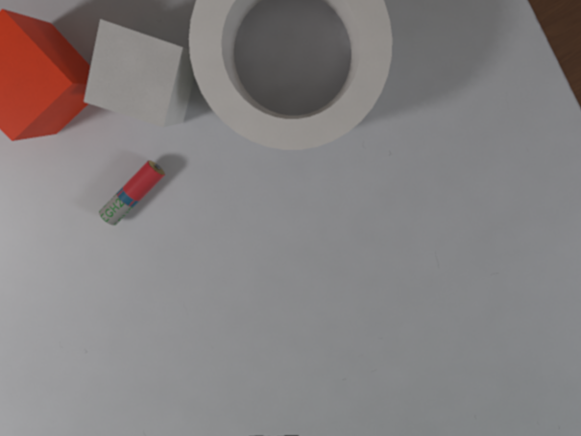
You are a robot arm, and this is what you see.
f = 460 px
The image puts the block at x=139, y=76 at a depth of 261 mm.
Straight-line distance, the battery at x=132, y=193 to the surface at x=2, y=183: 93 mm.
The 3D distance between the block at x=139, y=76 and the cube at x=22, y=76 comes to 62 mm.
Between the cube at x=22, y=76 and the battery at x=132, y=193, the lens is nearest to the cube.
